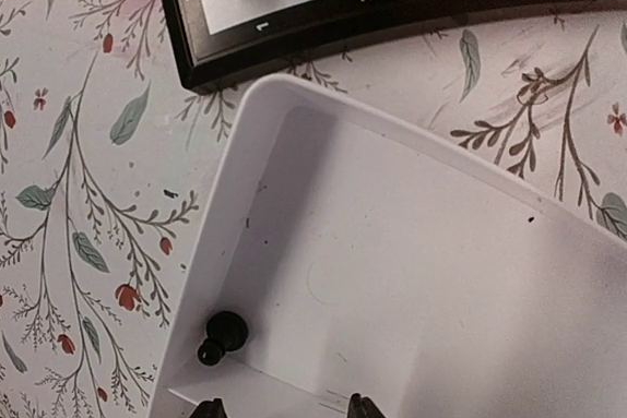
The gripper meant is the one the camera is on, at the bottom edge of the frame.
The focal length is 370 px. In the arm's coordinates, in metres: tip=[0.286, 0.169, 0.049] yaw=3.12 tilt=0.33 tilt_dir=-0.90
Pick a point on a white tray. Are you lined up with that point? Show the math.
White tray: at (394, 271)
Going straight down, the gripper lands at: (307, 345)
Offset right in the image ≈ 0.030 m
Offset up in the image ≈ 0.030 m
Image right, in the arm's axes = (cos(yaw), sin(yaw)) = (cos(3.12), sin(3.12)) = (-1.000, 0.022)
Image up, in the arm's axes = (-sin(yaw), cos(yaw)) = (-0.022, -1.000)
Move = offset right × image right + offset up × image up = 0.030 × (-1.000, 0.022) + 0.030 × (-0.022, -1.000) = (-0.031, -0.029) m
Goal = tip + move = (0.286, 0.169) + (-0.031, -0.029) = (0.255, 0.140) m
Length of the move = √((-0.031)² + (-0.029)²) = 0.042 m
Lined up (within 0.02 m)? 0.042 ≥ 0.02, so no
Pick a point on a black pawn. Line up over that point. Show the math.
Black pawn: at (227, 330)
Going straight down, the gripper lands at: (307, 345)
Offset right in the image ≈ -0.028 m
Offset up in the image ≈ 0.007 m
Image right, in the arm's axes = (cos(yaw), sin(yaw)) = (cos(3.12), sin(3.12)) = (-1.000, 0.022)
Image up, in the arm's axes = (-sin(yaw), cos(yaw)) = (-0.022, -1.000)
Move = offset right × image right + offset up × image up = -0.028 × (-1.000, 0.022) + 0.007 × (-0.022, -1.000) = (0.028, -0.008) m
Goal = tip + move = (0.286, 0.169) + (0.028, -0.008) = (0.314, 0.161) m
Length of the move = √(0.028² + (-0.008)²) = 0.029 m
Already lined up (within 0.02 m)? 0.029 ≥ 0.02, so no
